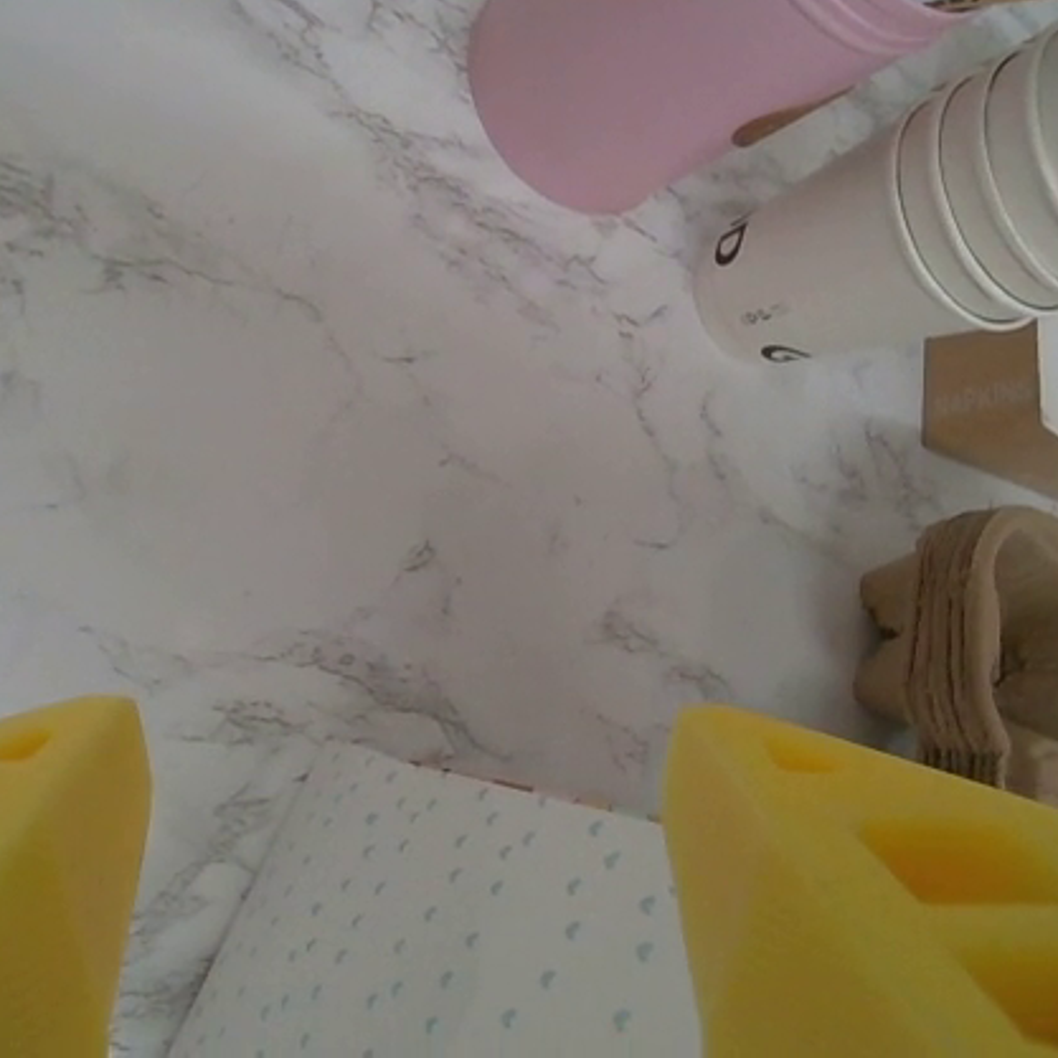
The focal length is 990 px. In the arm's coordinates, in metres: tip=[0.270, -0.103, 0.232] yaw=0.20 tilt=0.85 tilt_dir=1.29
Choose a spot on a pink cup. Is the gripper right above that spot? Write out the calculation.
Pink cup: at (704, 3)
Spot straight below the gripper: (57, 690)
Gap right in the picture ~ 0.153 m
Gap up in the picture ~ 0.205 m
Picture right, in the arm's axes = (cos(yaw), sin(yaw)) = (cos(0.20), sin(0.20)) = (0.980, 0.199)
Picture up, in the arm's axes = (-sin(yaw), cos(yaw)) = (-0.199, 0.980)
Move = gap right * picture right + gap up * picture up = 0.153 * (0.980, 0.199) + 0.205 * (-0.199, 0.980) = (0.109, 0.231) m
New position = tip + move = (0.270, -0.103) + (0.109, 0.231) = (0.379, 0.128) m
Length of the move = sqrt(0.109**2 + 0.231**2) = 0.255 m
Lined up (within 0.02 m)? 0.255 >= 0.02, so no
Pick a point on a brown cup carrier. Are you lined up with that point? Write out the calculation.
Brown cup carrier: at (1049, 691)
Spot straight below the gripper: (57, 690)
Gap right in the picture ~ 0.393 m
Gap up in the picture ~ 0.000 m
Picture right, in the arm's axes = (cos(yaw), sin(yaw)) = (cos(0.20), sin(0.20)) = (0.980, 0.199)
Picture up, in the arm's axes = (-sin(yaw), cos(yaw)) = (-0.199, 0.980)
Move = gap right * picture right + gap up * picture up = 0.393 * (0.980, 0.199) + 0.000 * (-0.199, 0.980) = (0.385, 0.078) m
New position = tip + move = (0.270, -0.103) + (0.385, 0.078) = (0.655, -0.025) m
Length of the move = sqrt(0.385**2 + 0.078**2) = 0.393 m
Lined up (within 0.02 m)? 0.393 >= 0.02, so no
